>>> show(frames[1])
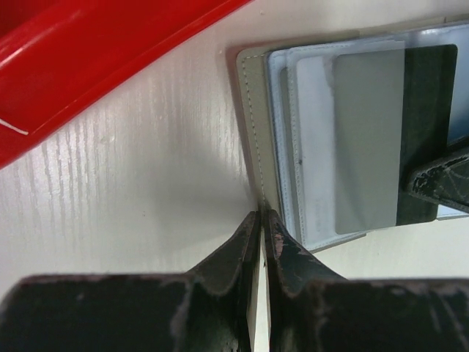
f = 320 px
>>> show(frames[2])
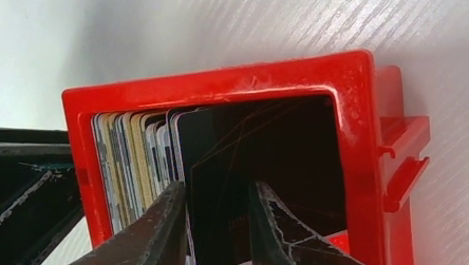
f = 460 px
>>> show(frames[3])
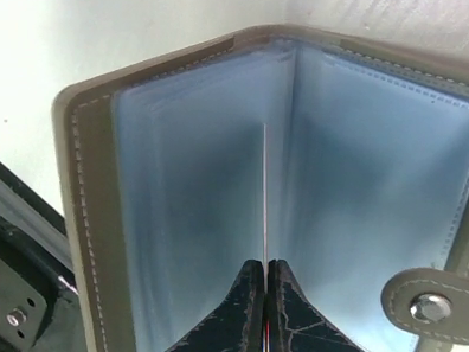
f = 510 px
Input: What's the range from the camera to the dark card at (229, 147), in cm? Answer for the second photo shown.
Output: 14.6 cm or so.
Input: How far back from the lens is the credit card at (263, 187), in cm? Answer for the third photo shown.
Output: 17.0 cm.
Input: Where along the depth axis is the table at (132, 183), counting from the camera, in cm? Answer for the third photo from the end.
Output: I'd say 12.6 cm.
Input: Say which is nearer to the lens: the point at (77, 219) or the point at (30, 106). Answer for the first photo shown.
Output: the point at (30, 106)
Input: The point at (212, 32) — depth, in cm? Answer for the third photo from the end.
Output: I'd estimate 11.5 cm.
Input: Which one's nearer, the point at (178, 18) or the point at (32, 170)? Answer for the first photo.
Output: The point at (178, 18) sits closer.
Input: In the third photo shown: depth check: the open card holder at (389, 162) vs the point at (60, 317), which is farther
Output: The point at (60, 317) is the farther one.
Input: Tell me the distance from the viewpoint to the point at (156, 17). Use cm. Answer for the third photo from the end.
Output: Its depth is about 7.8 cm.
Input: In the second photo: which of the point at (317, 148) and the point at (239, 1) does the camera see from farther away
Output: My answer is the point at (239, 1).
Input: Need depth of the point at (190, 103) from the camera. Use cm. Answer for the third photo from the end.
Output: Maybe 12.2 cm.
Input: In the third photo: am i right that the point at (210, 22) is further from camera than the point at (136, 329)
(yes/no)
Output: yes
